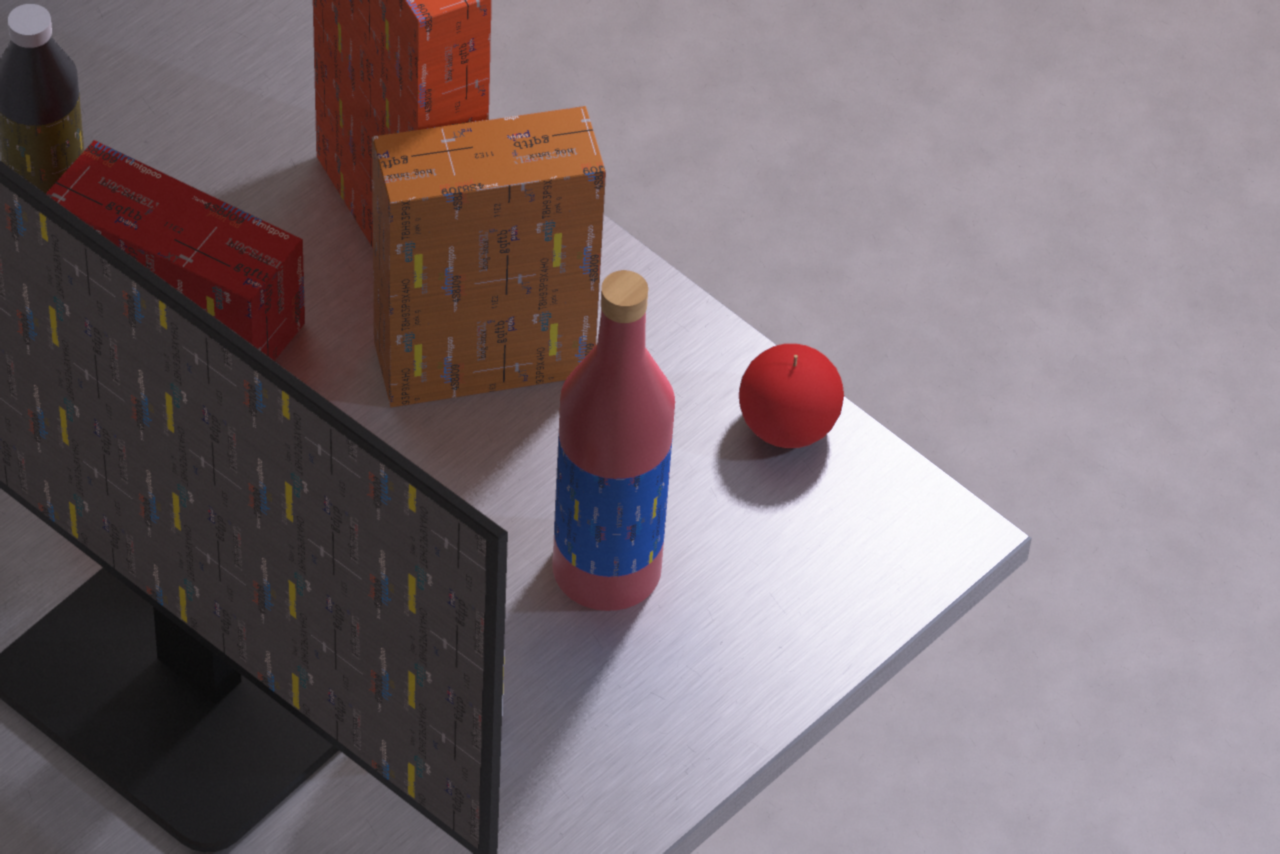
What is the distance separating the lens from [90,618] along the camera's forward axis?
289.3cm

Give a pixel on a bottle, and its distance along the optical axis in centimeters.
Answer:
[613, 459], 279.4 centimeters

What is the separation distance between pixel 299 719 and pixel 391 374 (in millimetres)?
337

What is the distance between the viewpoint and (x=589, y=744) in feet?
9.382

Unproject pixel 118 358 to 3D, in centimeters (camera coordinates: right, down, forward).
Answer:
(-32.0, -4.2, 261.1)

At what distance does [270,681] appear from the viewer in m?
2.747

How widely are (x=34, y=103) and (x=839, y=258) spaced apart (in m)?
1.277

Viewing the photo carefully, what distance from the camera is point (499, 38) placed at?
14.052 ft

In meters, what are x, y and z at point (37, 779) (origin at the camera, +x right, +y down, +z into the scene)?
(-0.400, 0.234, 2.823)

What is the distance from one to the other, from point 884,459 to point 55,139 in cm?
63.5

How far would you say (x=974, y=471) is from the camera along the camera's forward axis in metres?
3.970

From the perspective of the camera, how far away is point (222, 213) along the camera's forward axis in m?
3.009

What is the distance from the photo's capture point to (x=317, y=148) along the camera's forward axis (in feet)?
10.373

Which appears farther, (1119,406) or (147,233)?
(1119,406)

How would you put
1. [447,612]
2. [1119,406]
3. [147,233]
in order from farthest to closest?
[1119,406] → [147,233] → [447,612]

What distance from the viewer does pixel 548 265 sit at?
2945mm

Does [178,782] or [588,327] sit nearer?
[178,782]

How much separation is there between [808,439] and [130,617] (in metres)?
0.490
